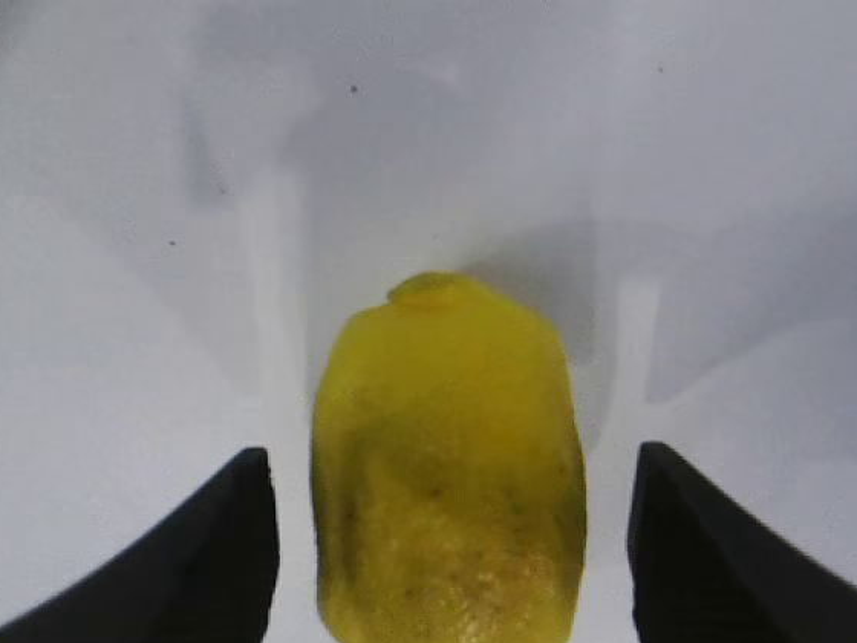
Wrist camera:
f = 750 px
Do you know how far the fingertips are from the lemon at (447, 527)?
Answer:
The distance separating the lemon at (447, 527) from the fingertips is 23mm.
